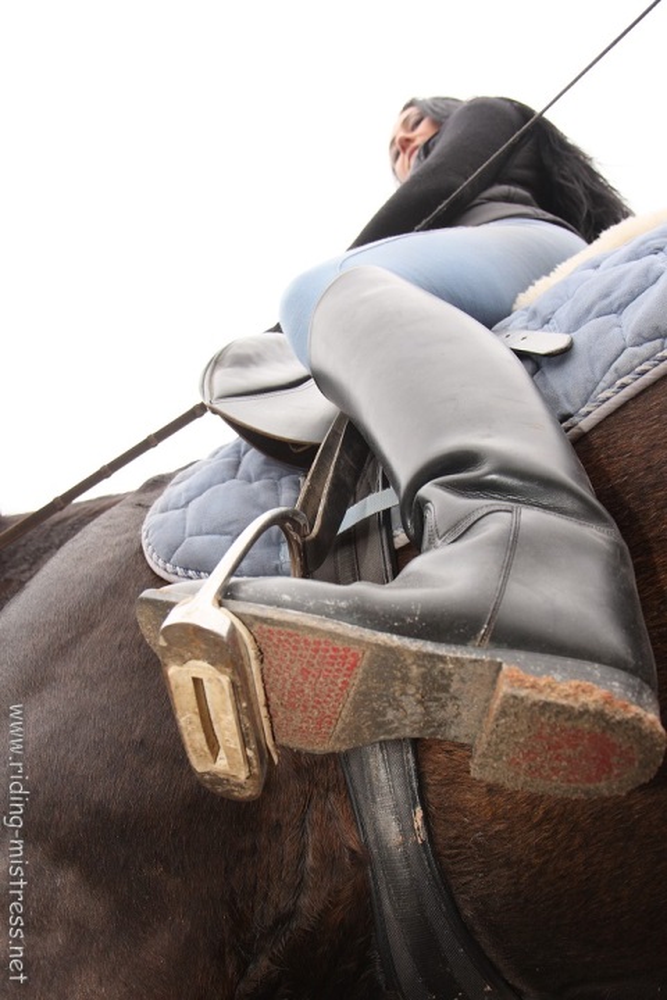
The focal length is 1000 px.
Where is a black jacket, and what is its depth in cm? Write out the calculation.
Location: (460, 164)
Edges: (352, 245), (538, 136)
Size in pixels = √((538 − 352)² + (245 − 136)²) = 216 px
Real size ≈ 38.0 cm
Depth = focal length × real size / size in pixels = 1000 × 38.0 / 216 = 175.9 cm
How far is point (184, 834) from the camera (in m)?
1.177
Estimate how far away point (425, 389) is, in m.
1.015
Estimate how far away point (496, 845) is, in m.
1.093
